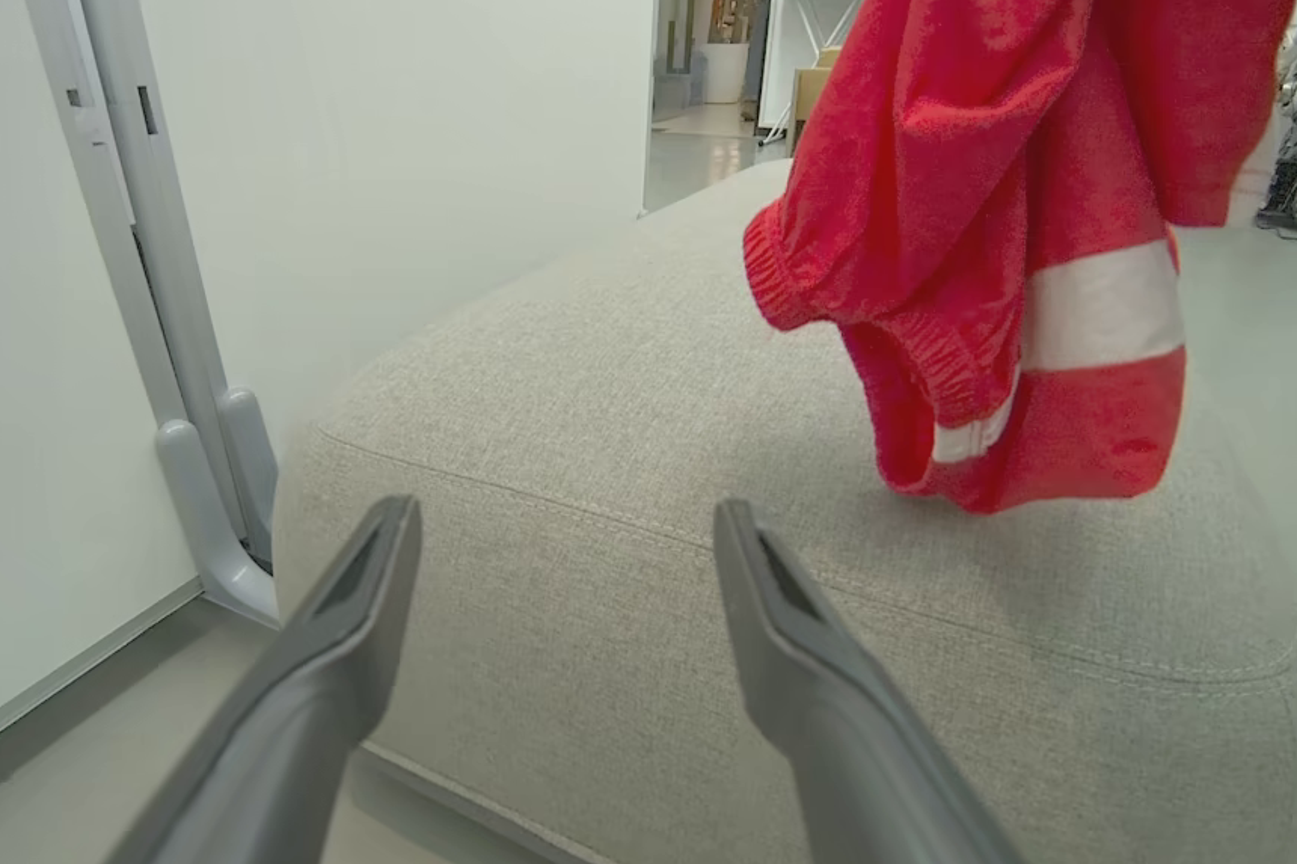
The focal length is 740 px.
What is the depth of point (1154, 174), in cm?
21.7
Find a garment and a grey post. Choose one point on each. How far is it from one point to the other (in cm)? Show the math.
Garment: pixel (997, 219), depth ≈ 23.2 cm
Grey post: pixel (183, 400), depth ≈ 66.7 cm
Offset in the image plane ≈ 47.4 cm
Depth offset = 66.7 - 23.2 = 43.5 cm
Total distance = √(offset in the image plane² + depth offset²) = √(47.4² + 43.5²) = 64.3 cm
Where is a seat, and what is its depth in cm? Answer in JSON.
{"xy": [635, 596], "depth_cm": 34.4}
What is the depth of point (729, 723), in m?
0.33
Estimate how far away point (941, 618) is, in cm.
29.8
